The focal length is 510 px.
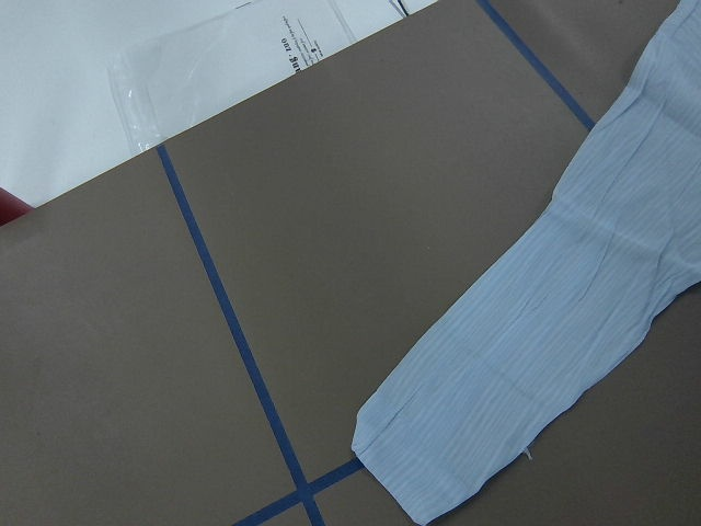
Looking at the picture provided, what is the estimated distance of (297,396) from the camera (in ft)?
1.493

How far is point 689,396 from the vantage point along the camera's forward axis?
1.345ft

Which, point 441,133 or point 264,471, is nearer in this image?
point 264,471

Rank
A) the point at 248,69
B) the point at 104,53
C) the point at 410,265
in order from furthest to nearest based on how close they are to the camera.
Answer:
the point at 104,53 > the point at 248,69 > the point at 410,265

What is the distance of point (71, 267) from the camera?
0.534 meters

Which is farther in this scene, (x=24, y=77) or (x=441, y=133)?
(x=24, y=77)

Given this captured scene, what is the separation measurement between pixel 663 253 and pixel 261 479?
1.321 feet

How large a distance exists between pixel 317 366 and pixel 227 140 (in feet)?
0.890

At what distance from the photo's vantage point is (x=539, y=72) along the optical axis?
1.754ft

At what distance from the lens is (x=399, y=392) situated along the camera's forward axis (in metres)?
0.443

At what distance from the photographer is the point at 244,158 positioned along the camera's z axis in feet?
1.806

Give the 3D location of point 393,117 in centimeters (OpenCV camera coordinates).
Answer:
(4.5, -15.7, 54.1)

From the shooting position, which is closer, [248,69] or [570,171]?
[570,171]

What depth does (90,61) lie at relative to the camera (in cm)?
77.5

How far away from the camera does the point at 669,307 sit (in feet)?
1.433

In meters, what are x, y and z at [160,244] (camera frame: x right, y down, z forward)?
(-0.197, -0.022, 0.528)

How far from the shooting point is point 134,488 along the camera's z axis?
1.467 feet

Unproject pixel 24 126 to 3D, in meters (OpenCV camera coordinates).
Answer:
(-0.482, -0.206, 0.749)

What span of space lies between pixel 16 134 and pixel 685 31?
2.852ft

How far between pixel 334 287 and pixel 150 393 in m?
0.198

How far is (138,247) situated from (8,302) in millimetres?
148

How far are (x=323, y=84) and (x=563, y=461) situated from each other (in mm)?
442

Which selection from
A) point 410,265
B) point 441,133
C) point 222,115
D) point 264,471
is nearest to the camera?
point 264,471
